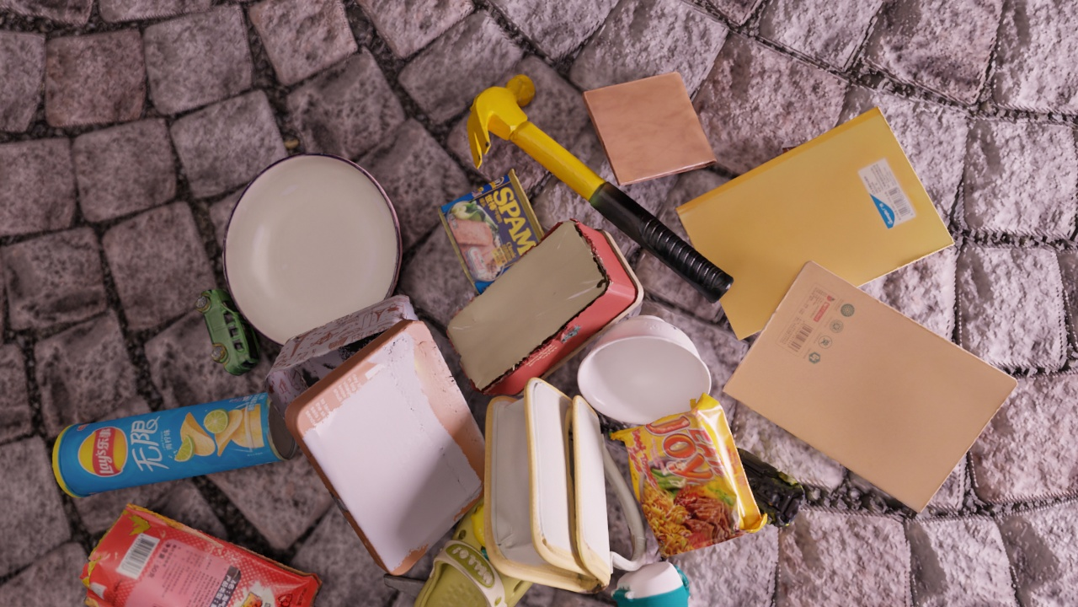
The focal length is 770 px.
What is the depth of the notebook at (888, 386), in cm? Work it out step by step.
Opposite edges: (767, 321), (970, 448)
Actual span across the line of sight ≈ 21.9 cm
Apparent span = sqrt((970 - 767)^2 + (448 - 321)^2) = 239 px
Depth = focal length * actual span / apparent span = 770 * 21.9 / 239 = 70.6 cm
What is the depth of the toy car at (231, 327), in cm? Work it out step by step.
Opposite edges: (214, 288), (242, 374)
Actual span across the line of sight ≈ 9.0 cm
Apparent span = sqrt((242 - 214)^2 + (374 - 288)^2) = 90 px
Depth = focal length * actual span / apparent span = 770 * 9.0 / 90 = 77.0 cm
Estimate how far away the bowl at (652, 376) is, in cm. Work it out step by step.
Opposite edges: (577, 373), (710, 374)
Actual span across the line of sight ≈ 12.2 cm
Apparent span = sqrt((710 - 577)^2 + (374 - 373)^2) = 133 px
Depth = focal length * actual span / apparent span = 770 * 12.2 / 133 = 70.6 cm
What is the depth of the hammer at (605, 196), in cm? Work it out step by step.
Opposite edges: (493, 87), (711, 300)
Actual span across the line of sight ≈ 29.0 cm
Apparent span = sqrt((711 - 493)^2 + (300 - 87)^2) = 305 px
Depth = focal length * actual span / apparent span = 770 * 29.0 / 305 = 73.2 cm
